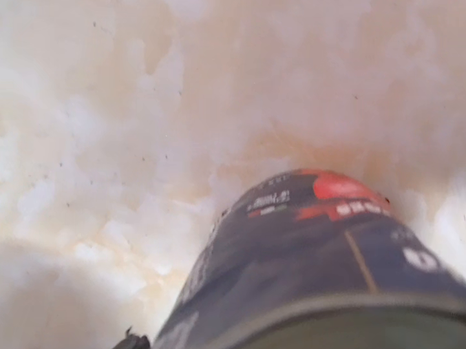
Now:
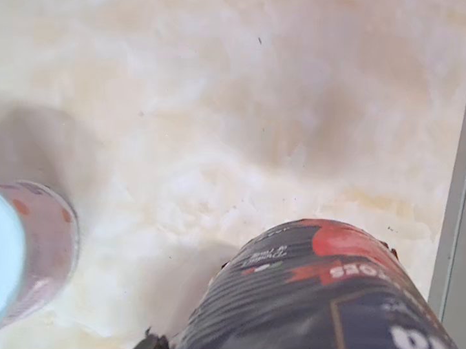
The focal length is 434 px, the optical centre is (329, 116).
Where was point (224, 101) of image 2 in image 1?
out of view
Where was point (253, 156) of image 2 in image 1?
[76, 76]
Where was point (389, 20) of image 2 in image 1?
out of view
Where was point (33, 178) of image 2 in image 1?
out of view
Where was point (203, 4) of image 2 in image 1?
out of view
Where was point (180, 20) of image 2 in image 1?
out of view
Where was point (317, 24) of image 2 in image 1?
out of view
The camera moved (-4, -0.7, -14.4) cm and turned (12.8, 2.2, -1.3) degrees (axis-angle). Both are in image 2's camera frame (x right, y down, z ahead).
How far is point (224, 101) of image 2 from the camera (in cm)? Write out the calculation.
Match in image 1: out of view, so can't triangulate
Estimated depth ~ 28.7 cm
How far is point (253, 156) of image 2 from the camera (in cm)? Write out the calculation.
Match in image 1: (76, 76)
Lens distortion: small
With the camera's turn undone = (76, 76) rotated by (-12.8, -2.2, 1.3) degrees = (52, 167)
Disparity in x = 52 - 253 = -201 px
Pixels from centre = 52 - 329 = -277 px
Depth = (focal length * move right - pixels from centre * move ahead) / disparity = (434 * (-4) - (-277) * (-14.4)) / (-201) = (-1736 - 3988.8) / (-201) = -5724.8 / (-201) = 28.5 cm
